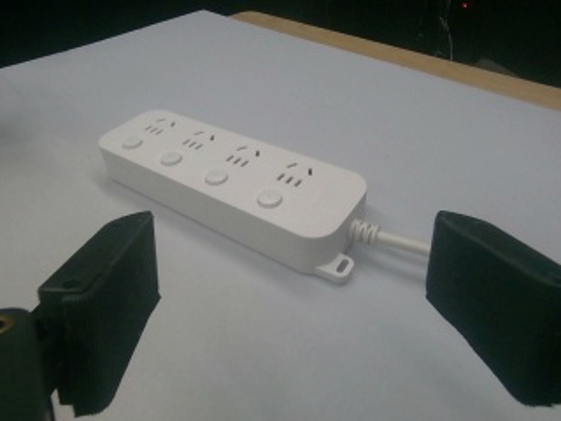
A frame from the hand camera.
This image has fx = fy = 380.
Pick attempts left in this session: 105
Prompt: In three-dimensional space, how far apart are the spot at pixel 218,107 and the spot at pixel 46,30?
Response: 16.2 inches.

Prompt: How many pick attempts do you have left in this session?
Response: 105 pick attempts

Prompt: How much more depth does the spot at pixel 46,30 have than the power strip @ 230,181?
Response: 13.3 inches.

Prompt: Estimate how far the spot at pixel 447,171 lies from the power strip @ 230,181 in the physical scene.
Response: 6.7 inches.

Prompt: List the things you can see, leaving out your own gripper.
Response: White power strip with cord, pale tabletop, wooden edge

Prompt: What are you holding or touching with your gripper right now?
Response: Your gripper is open and isn't holding anything.

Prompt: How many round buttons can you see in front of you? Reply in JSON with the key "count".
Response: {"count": 4}

